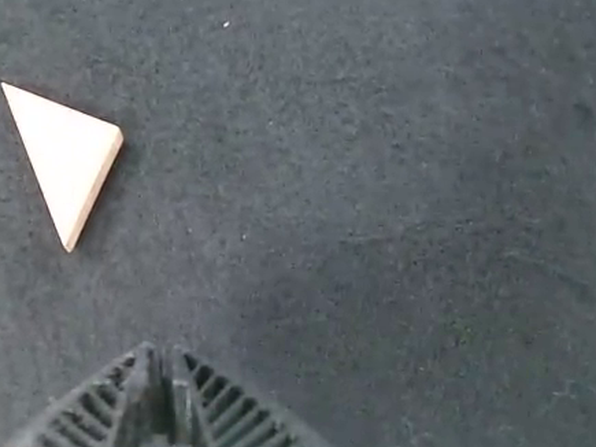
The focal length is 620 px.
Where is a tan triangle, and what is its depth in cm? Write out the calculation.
Location: (66, 154)
Endpoints: (33, 168), (123, 133)
Size in the image = sqrt((123 - 33)^2 + (168 - 133)^2) = 97 px
Physical size ≈ 2.5 cm
Depth = focal length * physical size / size in the image = 620 * 2.5 / 97 = 16.0 cm
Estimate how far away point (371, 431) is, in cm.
15.8
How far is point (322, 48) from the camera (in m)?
0.172
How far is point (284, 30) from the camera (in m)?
0.174
